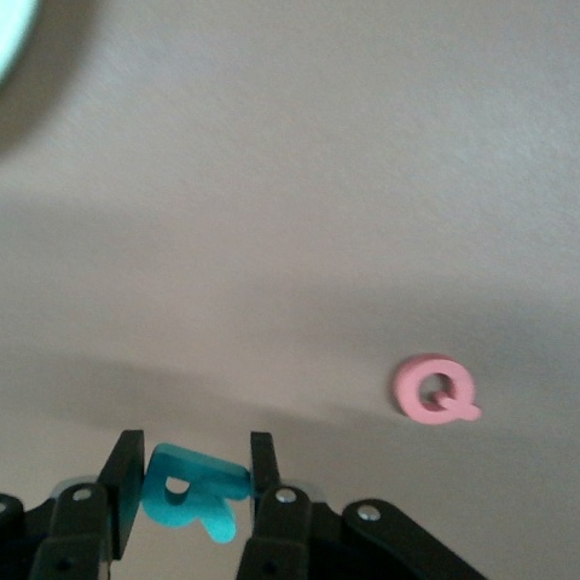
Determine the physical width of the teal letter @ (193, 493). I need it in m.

0.028

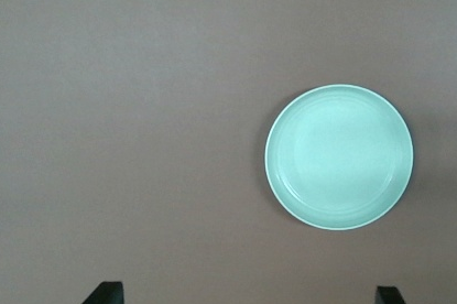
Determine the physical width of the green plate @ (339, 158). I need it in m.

0.200

